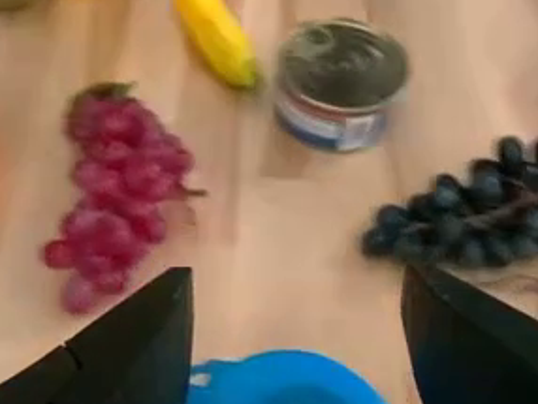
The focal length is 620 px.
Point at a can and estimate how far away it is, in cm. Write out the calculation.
Position in the image: (341, 61)
Edge pixels: (278, 59), (387, 106)
Size in pixels = √((387 − 278)² + (106 − 59)²) = 119 px
Actual size ≈ 7.4 cm
Depth = focal length × actual size ÷ size in pixels = 620 × 7.4 ÷ 119 = 38.6 cm
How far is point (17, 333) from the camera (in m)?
0.312
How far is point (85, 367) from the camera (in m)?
0.069
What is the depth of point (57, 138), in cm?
38.9
